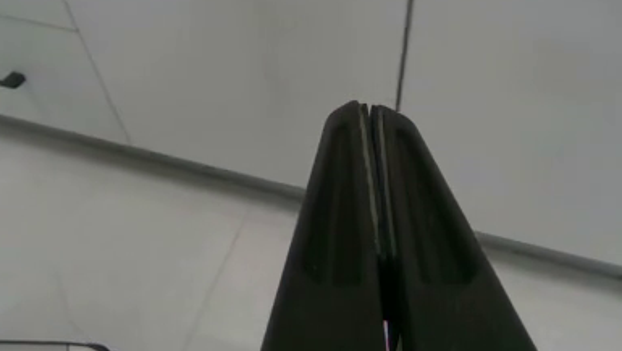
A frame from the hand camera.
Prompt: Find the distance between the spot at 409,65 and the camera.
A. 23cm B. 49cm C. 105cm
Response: B

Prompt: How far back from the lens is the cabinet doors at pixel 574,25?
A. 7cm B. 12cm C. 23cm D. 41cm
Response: D

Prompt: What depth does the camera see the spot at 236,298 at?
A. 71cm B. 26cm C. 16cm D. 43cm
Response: A

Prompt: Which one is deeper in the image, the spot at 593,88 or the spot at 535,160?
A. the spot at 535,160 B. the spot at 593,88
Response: A

